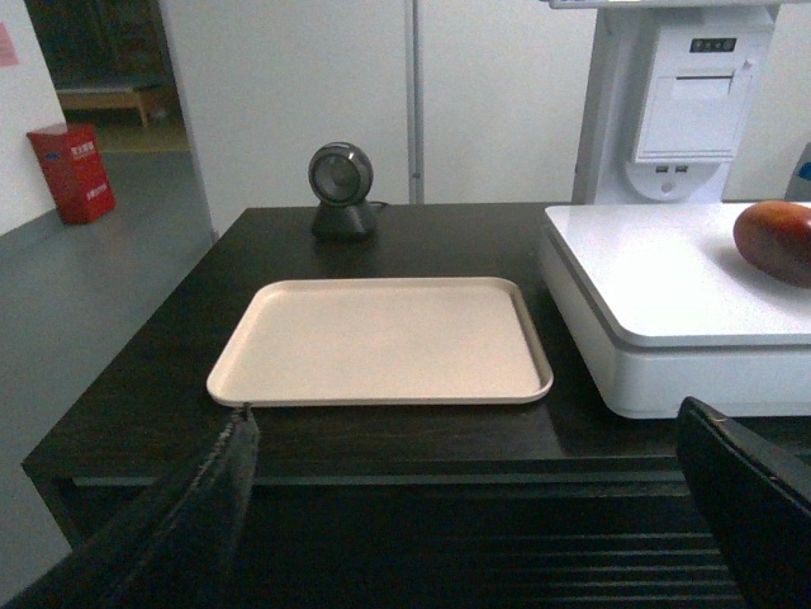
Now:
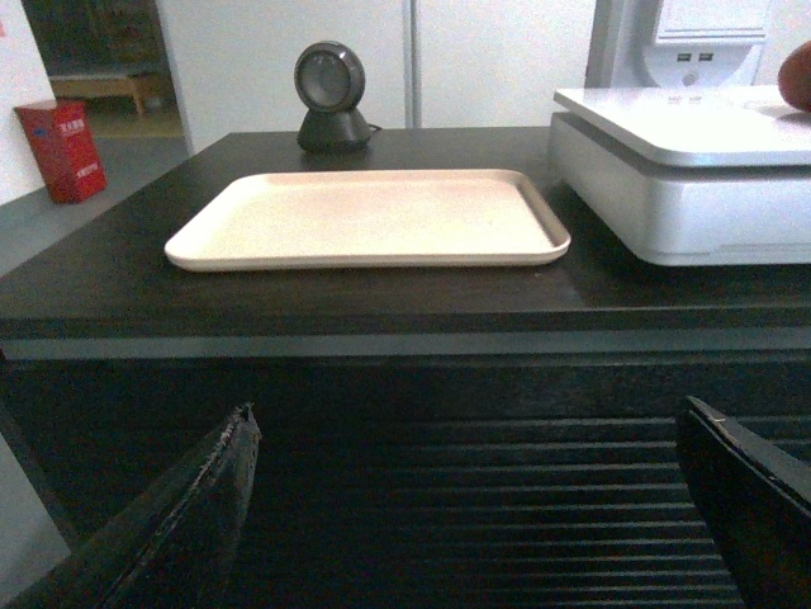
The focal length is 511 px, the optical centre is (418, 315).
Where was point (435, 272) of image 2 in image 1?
[437, 409]
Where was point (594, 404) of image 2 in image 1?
[571, 525]
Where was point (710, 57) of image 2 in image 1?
[685, 169]
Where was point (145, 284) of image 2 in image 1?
[192, 420]
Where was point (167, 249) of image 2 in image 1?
[209, 385]
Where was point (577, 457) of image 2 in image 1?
[557, 564]
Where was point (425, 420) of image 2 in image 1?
[428, 538]
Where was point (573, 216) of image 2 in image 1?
[556, 340]
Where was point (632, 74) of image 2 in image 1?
[616, 180]
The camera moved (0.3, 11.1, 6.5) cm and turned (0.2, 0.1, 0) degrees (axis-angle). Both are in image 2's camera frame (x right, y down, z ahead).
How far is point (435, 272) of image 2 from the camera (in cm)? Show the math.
Match in image 1: (437, 409)
Lens distortion: small
Without the rotation = (437, 409) rotated by (-0.2, -0.1, 0) degrees = (436, 411)
Shift in y = 411 − 272 = 139 px
Pixels from centre = 411 − 315 = 96 px
Depth = (focal length × move down − pixels from centre × move ahead) / shift = (511 × 11.1 − 96 × 6.5) / 139 = (5672.1 − 624) / 139 = 5048.1 / 139 = 36.3 cm
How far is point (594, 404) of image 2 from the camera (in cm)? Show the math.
Match in image 1: (571, 525)
Lens distortion: small
Without the rotation = (571, 525) rotated by (-0.2, -0.1, 0) degrees = (570, 527)
Shift in y = 527 − 404 = 123 px
Pixels from centre = 527 − 315 = 212 px
Depth = (focal length × move down − pixels from centre × move ahead) / shift = (511 × 11.1 − 212 × 6.5) / 123 = (5672.1 − 1378) / 123 = 4294.1 / 123 = 34.9 cm
